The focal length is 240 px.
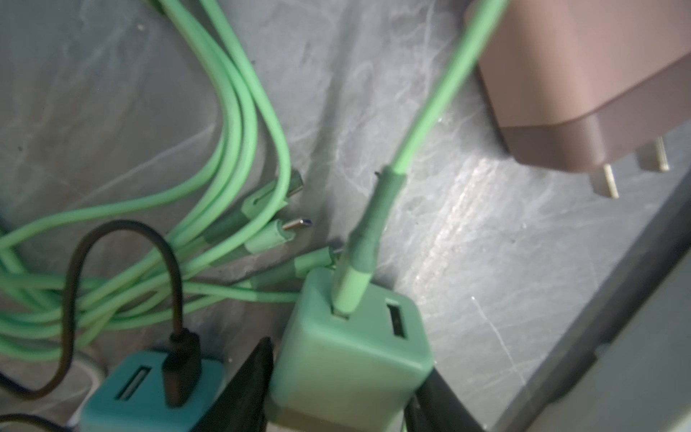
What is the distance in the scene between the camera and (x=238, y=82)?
0.066 metres

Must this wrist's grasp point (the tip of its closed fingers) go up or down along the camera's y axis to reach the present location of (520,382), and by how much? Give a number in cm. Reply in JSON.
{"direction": "down", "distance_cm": 2.0}

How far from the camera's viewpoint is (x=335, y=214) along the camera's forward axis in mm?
85

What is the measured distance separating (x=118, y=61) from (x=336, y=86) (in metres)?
0.065

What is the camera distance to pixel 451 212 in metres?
0.085

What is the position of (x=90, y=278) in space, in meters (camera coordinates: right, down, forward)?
(-0.084, 0.022, 0.082)

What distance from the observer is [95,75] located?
7.3 centimetres

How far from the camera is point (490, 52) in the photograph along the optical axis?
60 mm

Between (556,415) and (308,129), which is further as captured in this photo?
(556,415)

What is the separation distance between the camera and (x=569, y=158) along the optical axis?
0.056 meters

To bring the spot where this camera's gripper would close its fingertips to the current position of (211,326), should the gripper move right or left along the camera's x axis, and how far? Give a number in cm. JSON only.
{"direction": "left", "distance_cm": 5.0}

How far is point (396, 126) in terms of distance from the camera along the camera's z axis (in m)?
0.077

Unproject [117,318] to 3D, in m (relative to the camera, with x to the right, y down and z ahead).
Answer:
(-0.083, 0.038, 0.092)

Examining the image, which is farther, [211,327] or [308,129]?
[211,327]

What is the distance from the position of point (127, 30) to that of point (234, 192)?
0.174ft

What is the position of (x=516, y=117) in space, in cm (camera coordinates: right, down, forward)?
(4.8, -2.3, 6.4)

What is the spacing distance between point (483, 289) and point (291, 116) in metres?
0.093

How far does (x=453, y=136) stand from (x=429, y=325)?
6.9cm

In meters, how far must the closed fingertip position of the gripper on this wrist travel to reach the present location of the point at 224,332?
0.046

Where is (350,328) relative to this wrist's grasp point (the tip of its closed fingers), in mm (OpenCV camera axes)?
(4, -22, -31)

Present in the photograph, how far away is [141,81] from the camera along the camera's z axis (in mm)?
74

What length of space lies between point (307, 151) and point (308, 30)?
0.032m

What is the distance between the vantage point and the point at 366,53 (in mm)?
71

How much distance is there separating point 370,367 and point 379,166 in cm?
5.5
